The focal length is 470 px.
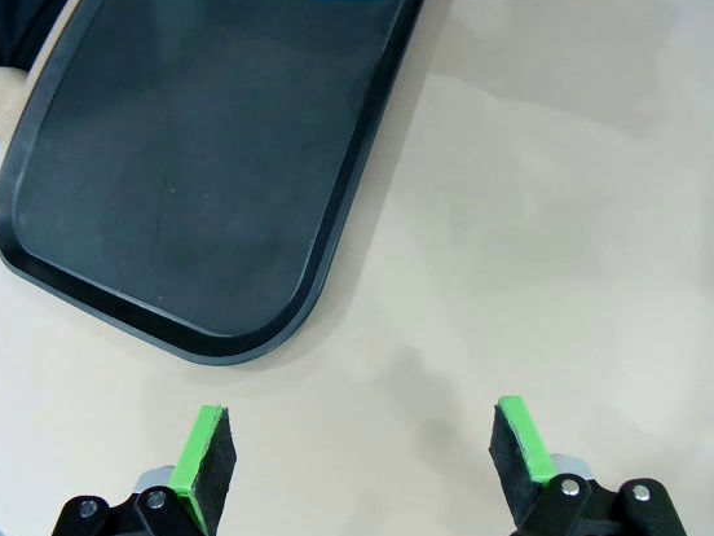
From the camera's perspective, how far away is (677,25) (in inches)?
8.71

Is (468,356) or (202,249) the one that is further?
(202,249)

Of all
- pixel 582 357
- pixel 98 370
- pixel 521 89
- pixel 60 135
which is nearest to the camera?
pixel 582 357

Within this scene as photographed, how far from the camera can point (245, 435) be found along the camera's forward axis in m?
0.234

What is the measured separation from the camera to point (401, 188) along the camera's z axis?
0.236 m

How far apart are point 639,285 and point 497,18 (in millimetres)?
170

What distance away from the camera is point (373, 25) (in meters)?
0.247

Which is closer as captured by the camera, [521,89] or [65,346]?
[521,89]

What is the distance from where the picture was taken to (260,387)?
236 mm

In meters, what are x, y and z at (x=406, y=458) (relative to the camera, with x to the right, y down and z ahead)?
(0.025, 0.095, 0.220)

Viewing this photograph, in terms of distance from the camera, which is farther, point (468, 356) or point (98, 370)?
point (98, 370)

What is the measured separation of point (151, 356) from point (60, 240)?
10.7 cm

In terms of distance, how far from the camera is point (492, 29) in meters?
0.240

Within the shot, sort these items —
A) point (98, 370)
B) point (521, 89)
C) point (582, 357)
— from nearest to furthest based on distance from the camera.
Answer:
1. point (582, 357)
2. point (521, 89)
3. point (98, 370)

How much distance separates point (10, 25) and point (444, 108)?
423 mm

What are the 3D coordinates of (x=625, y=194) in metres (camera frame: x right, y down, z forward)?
(0.141, -0.040, 0.217)

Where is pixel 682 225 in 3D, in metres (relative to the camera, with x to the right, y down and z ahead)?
(0.176, -0.024, 0.210)

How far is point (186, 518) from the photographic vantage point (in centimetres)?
8.9

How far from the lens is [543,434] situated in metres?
0.210

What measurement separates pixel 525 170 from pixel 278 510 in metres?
0.223

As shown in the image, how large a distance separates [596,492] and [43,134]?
14.96 inches

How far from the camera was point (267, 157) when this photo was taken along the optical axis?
24.7 cm

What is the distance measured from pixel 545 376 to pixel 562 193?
0.093 meters
